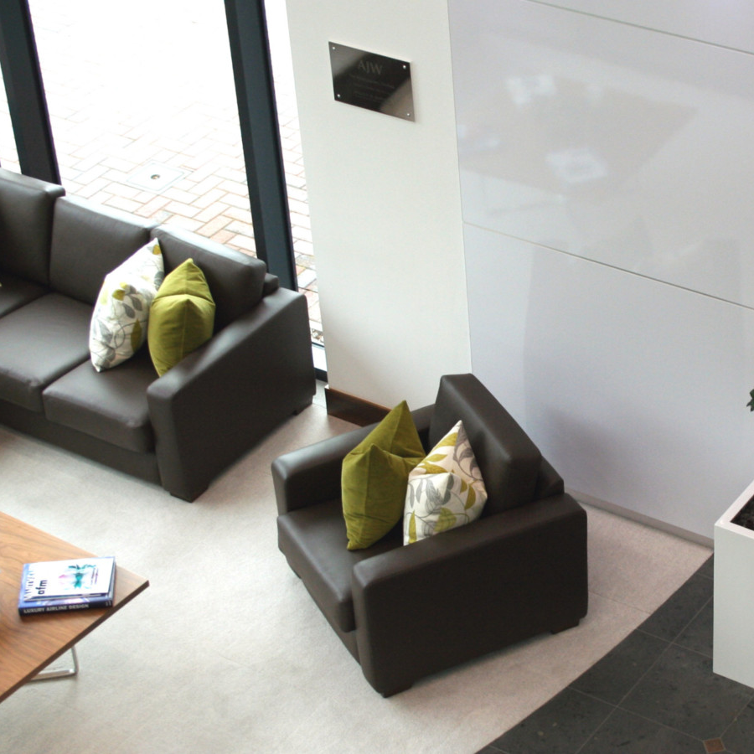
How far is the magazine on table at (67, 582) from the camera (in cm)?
506.2
